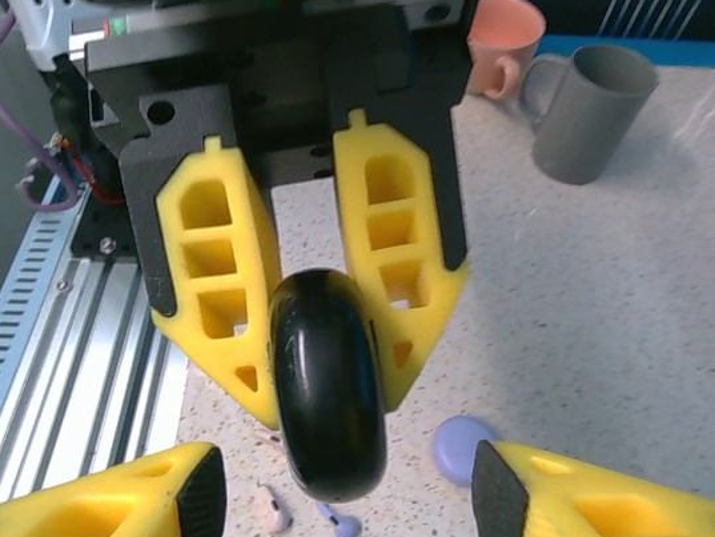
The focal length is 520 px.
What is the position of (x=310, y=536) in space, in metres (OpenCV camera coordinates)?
(-0.031, 0.180, 0.345)

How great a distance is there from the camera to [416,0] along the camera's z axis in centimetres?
12.3

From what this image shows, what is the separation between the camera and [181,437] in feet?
1.23

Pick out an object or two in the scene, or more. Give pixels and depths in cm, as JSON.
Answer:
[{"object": "glossy black round charging case", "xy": [329, 403], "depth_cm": 9.1}, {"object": "pale earbud", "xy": [270, 511], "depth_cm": 34.9}, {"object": "lavender earbud", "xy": [341, 525], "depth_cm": 34.4}]

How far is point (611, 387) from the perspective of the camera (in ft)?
1.39

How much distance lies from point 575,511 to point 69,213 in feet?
1.72

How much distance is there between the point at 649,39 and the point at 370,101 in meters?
0.81

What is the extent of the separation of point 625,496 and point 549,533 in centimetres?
1.5

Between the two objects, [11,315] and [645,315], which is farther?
[645,315]

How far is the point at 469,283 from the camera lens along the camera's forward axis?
473 mm

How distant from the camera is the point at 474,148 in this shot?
0.58 m

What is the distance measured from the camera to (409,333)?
11.5 cm

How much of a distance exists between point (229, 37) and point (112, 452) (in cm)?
34.8

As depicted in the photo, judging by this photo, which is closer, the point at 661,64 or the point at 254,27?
the point at 254,27

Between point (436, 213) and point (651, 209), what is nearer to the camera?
point (436, 213)

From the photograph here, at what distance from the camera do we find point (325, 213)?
50.9 centimetres

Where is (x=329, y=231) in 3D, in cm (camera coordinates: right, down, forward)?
(-2.7, -3.5, 49.6)

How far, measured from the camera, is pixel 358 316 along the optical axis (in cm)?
10.0
